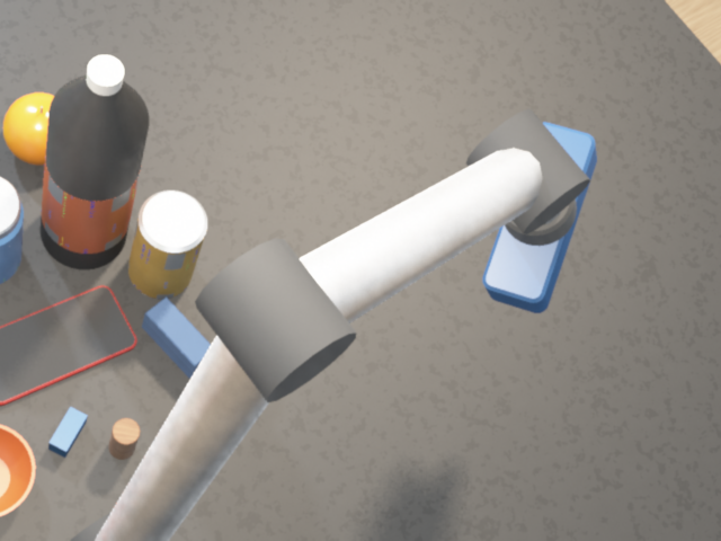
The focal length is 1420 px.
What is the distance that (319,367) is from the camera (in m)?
0.844

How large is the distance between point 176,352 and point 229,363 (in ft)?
1.853

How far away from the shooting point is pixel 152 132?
1526 millimetres

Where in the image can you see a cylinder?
(124, 438)

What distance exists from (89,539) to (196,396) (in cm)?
34.8

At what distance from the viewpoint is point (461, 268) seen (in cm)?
154.6

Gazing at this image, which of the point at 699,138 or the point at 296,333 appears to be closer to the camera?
the point at 296,333

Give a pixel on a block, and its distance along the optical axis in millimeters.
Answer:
[176,336], 1395 millimeters

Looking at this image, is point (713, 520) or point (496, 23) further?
point (496, 23)

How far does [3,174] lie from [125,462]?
332mm

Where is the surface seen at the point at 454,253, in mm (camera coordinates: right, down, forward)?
(64, -12, 968)

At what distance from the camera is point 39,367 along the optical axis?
1.382 m

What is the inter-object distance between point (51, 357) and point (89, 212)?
161mm

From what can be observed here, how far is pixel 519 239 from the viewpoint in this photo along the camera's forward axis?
118.8cm

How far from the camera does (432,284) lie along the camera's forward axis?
5.019 ft

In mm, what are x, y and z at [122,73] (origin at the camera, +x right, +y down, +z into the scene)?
(-199, -165, 1188)

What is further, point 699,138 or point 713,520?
point 699,138

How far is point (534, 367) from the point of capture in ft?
4.978

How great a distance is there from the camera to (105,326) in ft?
4.643
